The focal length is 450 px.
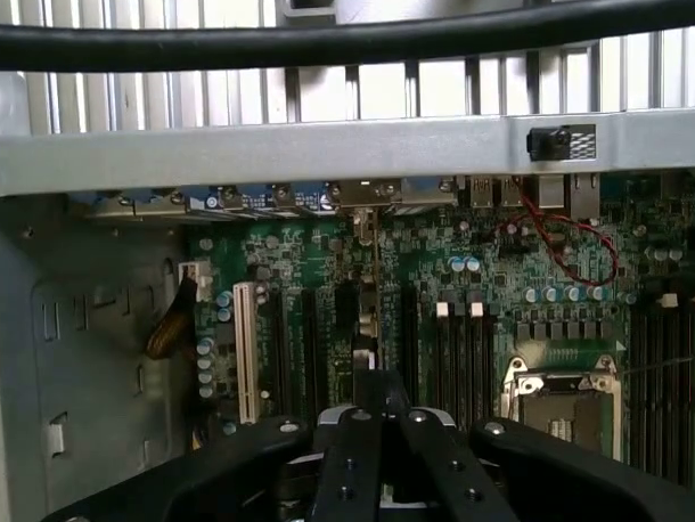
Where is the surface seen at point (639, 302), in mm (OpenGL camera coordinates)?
(182, -26, -277)

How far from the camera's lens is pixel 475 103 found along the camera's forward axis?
11.61 inches

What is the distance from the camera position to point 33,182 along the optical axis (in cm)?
12.7

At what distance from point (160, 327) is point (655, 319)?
28.9 centimetres

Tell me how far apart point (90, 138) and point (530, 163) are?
0.13 metres

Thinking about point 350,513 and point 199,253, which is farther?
point 199,253

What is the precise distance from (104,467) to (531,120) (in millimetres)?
216

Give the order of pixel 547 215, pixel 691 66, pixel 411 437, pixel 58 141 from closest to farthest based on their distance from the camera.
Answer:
pixel 411 437, pixel 58 141, pixel 547 215, pixel 691 66

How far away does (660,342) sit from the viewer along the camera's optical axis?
27.9 cm

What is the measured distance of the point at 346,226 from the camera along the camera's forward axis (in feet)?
0.92

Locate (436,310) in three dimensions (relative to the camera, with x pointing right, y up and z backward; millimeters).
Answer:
(52, -29, -263)

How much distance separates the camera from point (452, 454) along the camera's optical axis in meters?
0.09

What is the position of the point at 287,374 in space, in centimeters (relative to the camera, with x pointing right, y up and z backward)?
(-3.8, -7.1, -28.1)

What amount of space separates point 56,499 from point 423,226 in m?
0.22

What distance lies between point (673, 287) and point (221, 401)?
29.0cm

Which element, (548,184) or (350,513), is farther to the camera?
(548,184)

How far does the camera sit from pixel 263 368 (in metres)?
0.28

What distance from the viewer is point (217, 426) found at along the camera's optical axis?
276mm

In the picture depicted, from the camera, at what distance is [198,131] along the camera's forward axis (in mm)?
126

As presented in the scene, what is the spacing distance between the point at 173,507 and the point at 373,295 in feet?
0.67

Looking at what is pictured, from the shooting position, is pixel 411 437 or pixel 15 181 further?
pixel 15 181

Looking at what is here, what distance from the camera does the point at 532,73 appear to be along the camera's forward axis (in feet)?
0.96

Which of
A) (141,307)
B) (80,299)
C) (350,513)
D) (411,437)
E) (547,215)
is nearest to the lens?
(350,513)
